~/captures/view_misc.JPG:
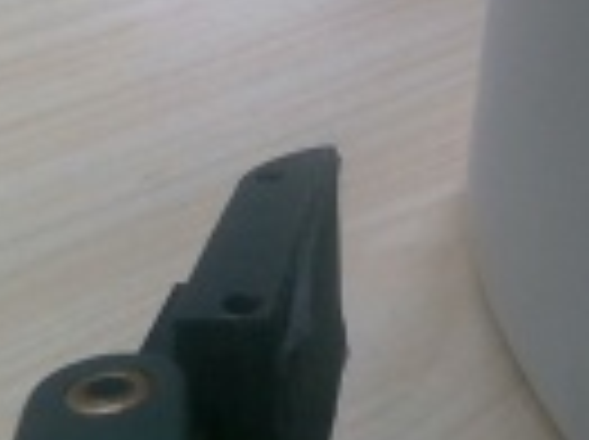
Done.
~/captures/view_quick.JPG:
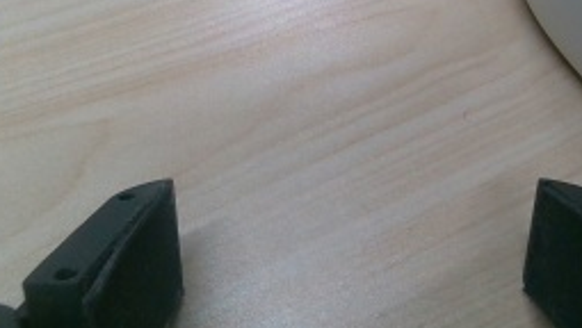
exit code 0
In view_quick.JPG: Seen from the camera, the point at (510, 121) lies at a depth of 149 mm.
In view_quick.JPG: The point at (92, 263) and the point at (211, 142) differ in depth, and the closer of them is the point at (92, 263).
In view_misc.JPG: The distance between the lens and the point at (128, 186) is 231 mm.
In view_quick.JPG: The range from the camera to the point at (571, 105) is 152 mm.
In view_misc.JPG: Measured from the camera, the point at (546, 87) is 146 mm away.
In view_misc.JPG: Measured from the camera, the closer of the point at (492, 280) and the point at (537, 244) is the point at (537, 244).
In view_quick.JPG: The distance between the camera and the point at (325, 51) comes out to 165 mm.
